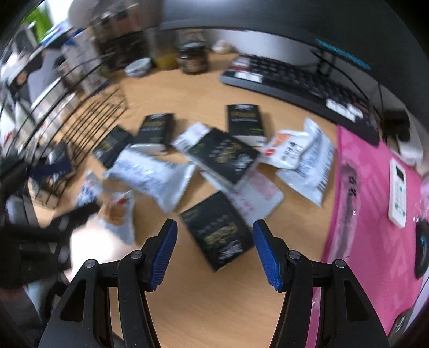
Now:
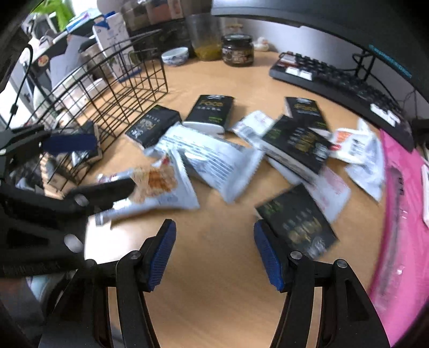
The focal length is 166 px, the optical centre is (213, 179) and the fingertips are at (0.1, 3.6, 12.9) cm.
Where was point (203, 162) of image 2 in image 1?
[143, 183]
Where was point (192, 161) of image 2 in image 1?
[135, 182]
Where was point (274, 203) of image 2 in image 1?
[192, 210]
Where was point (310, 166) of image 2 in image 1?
[229, 177]
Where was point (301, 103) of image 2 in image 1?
[240, 110]
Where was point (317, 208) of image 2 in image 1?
[234, 214]
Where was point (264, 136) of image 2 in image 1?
[189, 152]
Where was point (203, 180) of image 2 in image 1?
[146, 196]
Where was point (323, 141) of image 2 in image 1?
[248, 150]
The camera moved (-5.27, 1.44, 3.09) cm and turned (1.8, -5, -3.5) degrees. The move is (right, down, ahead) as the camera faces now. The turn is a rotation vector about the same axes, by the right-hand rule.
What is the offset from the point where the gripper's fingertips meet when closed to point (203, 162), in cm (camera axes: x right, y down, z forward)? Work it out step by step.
In image 1: (143, 183)
Lens distortion: too large to triangulate
Estimated depth ≈ 13.9 cm
Right of the camera = (x − centre x) × depth ÷ focal length = (203 − 213) × 13.9 ÷ 166 = -0.8 cm
Down from the camera = (y − centre y) × depth ÷ focal length = (162 − 179) × 13.9 ÷ 166 = -1.4 cm
From the fingertips = (right, down, depth) − fingertips = (-0.8, -1.4, 13.9) − (0.1, 3.6, 12.9) = (-0.9, -5.0, 1.0) cm
If I closed now, would that point be between the fingertips? no
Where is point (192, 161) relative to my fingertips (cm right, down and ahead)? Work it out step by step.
In image 1: (135, 182)
Lens distortion: too large to triangulate
Estimated depth ≈ 14.3 cm
Right of the camera = (x − centre x) × depth ÷ focal length = (192 − 213) × 14.3 ÷ 166 = -1.8 cm
Down from the camera = (y − centre y) × depth ÷ focal length = (161 − 179) × 14.3 ÷ 166 = -1.6 cm
From the fingertips = (right, down, depth) − fingertips = (-1.8, -1.6, 14.3) − (0.1, 3.6, 12.9) = (-1.9, -5.2, 1.4) cm
If I closed now, would that point be between the fingertips? no
